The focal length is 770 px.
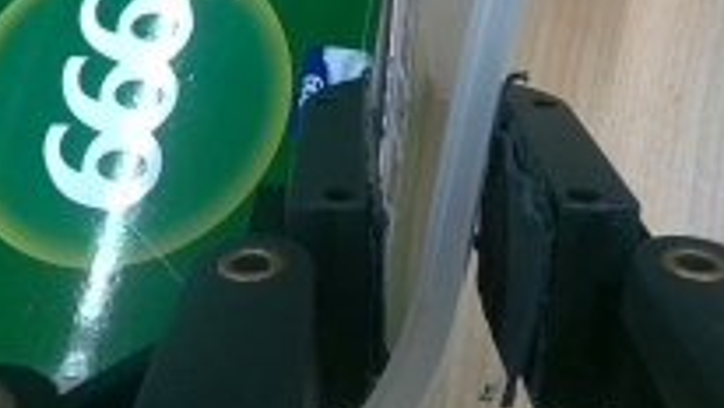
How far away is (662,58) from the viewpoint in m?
0.187

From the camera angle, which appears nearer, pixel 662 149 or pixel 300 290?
pixel 300 290

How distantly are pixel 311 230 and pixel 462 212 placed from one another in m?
0.025

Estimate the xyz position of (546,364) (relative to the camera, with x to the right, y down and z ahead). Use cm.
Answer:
(2.1, 1.8, 8.6)

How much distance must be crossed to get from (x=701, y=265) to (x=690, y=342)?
0.015 m

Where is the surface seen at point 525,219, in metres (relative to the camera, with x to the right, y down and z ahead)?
(0.019, 0.002, 0.087)

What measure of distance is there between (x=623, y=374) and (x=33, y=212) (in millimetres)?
84

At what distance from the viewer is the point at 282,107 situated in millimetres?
111

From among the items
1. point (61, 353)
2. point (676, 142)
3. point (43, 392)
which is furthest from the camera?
point (676, 142)

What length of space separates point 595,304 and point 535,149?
0.019 m

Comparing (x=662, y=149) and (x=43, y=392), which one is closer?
(x=43, y=392)

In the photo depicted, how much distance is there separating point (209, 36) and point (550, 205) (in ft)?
0.199

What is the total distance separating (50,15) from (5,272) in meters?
0.041

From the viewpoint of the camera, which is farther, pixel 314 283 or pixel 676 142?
pixel 676 142

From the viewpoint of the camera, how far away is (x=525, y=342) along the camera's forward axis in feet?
0.285

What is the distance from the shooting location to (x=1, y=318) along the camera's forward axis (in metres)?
0.108

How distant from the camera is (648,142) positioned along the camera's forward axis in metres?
0.181

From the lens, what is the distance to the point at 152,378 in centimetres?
6.3

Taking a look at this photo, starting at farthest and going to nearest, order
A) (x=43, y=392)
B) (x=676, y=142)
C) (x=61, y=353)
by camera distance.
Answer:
(x=676, y=142)
(x=61, y=353)
(x=43, y=392)

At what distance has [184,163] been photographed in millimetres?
111

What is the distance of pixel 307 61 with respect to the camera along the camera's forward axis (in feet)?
0.369

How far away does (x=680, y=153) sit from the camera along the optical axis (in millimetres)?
179

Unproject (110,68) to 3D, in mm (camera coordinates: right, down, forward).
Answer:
(-38, -21, 117)
